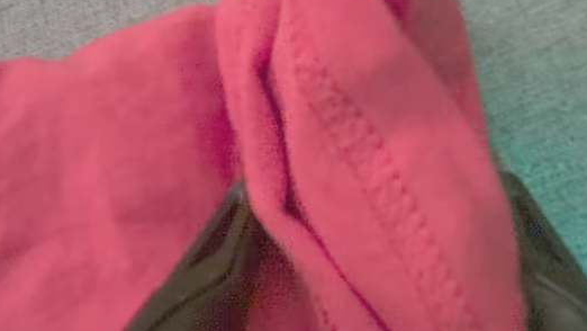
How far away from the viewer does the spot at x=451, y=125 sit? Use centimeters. 8 cm.
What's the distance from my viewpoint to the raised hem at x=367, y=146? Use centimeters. 8 cm.
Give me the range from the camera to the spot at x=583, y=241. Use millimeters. 87 mm.
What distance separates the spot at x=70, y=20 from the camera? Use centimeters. 13 cm.
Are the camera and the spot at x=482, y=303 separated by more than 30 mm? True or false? True.
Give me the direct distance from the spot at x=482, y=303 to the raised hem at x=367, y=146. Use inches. 1 in.
